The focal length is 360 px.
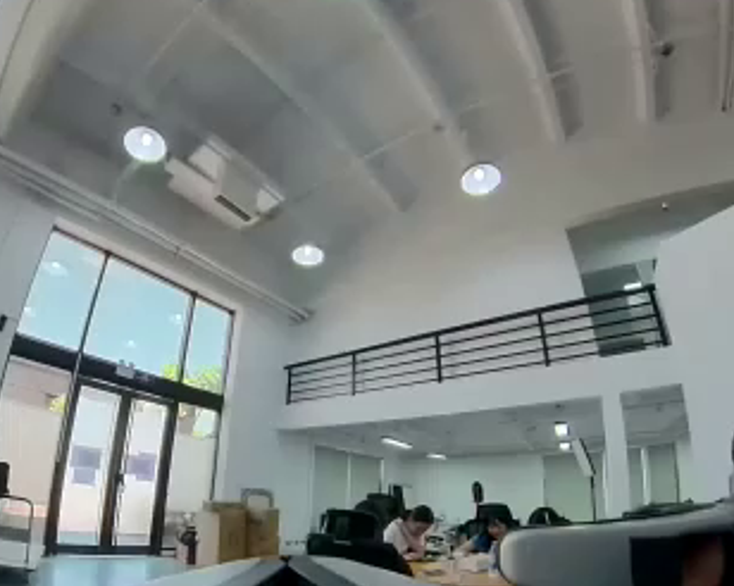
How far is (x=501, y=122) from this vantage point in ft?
18.773

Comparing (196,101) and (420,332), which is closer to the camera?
(196,101)

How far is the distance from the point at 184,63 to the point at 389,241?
4562 millimetres

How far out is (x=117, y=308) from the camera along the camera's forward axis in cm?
474.2

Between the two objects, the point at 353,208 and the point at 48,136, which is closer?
the point at 48,136

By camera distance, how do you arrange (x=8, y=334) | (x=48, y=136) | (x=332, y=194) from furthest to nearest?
(x=332, y=194) → (x=48, y=136) → (x=8, y=334)

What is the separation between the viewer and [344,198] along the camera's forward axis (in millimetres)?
6674

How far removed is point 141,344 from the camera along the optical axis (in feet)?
16.097

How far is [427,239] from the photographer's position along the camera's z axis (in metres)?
6.808

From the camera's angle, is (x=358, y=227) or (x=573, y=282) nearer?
(x=573, y=282)

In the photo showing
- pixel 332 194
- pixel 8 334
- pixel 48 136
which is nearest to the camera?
pixel 8 334

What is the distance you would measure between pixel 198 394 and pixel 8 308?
10.784 ft

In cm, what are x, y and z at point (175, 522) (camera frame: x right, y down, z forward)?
(-288.9, 349.2, 423.8)

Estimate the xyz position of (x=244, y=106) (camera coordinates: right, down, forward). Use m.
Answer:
(-1.615, -2.749, 4.905)

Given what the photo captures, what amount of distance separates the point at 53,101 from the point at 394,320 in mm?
6307

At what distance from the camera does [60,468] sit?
3.166 metres

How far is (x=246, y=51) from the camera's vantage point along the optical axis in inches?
163.66

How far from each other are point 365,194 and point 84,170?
4.619 metres

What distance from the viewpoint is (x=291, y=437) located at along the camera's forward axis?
22.199 ft

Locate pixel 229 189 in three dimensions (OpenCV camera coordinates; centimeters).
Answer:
(-178.7, -147.1, 472.3)

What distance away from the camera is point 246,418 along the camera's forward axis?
5933 mm

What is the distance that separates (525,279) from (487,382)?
1696 mm

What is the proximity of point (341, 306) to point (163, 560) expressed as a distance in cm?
552.2
